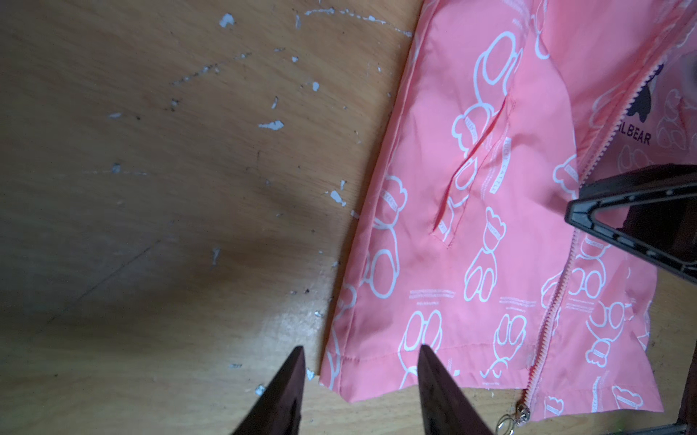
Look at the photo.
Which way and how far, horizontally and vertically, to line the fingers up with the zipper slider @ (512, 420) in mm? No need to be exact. 151 right, 175 down
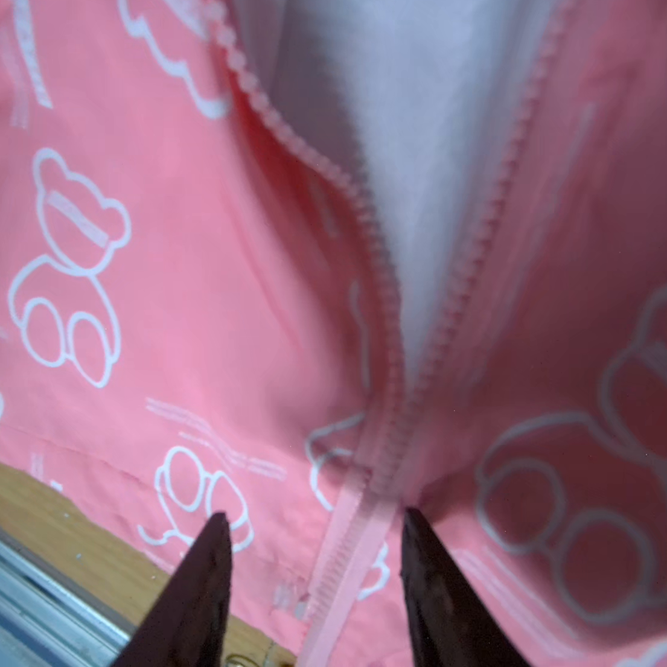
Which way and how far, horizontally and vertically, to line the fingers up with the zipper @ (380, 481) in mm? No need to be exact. 19 right, 6 up
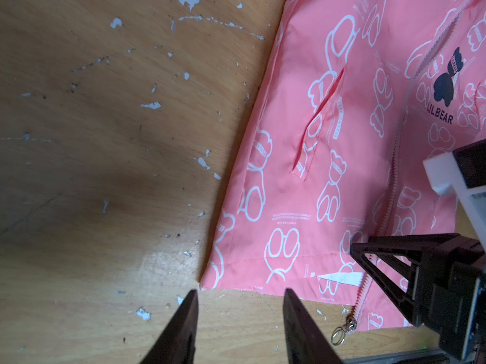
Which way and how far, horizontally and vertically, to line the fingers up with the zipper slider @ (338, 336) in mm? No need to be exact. 130 right, 184 down
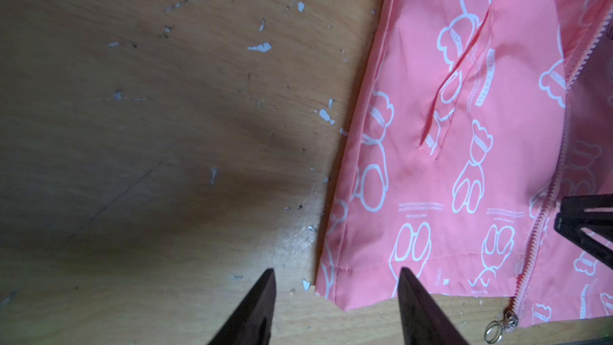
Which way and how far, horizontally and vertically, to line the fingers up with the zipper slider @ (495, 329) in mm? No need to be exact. 163 right, 159 down
